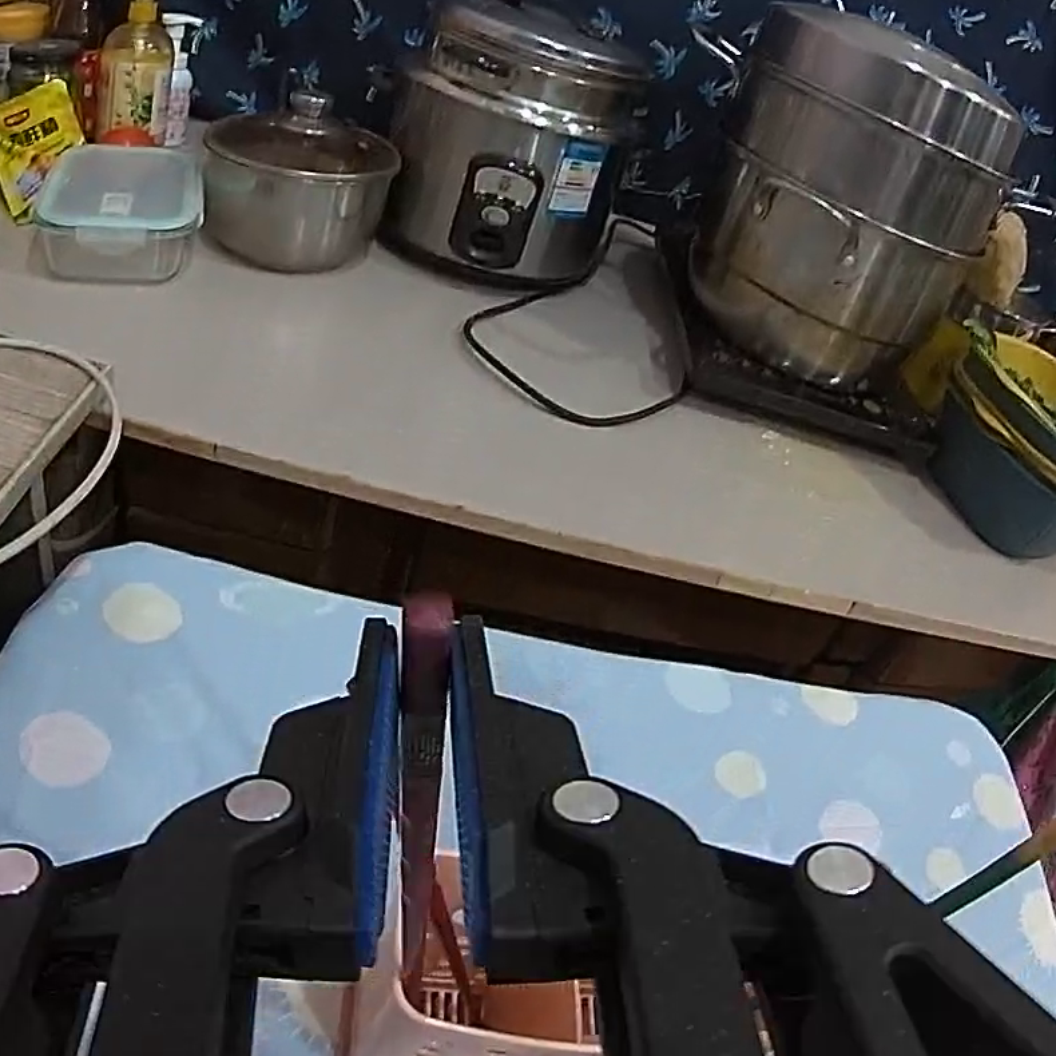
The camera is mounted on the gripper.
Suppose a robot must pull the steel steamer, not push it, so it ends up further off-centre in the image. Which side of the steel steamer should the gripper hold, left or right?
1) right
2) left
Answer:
1) right
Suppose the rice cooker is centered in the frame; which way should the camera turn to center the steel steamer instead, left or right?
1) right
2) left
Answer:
1) right
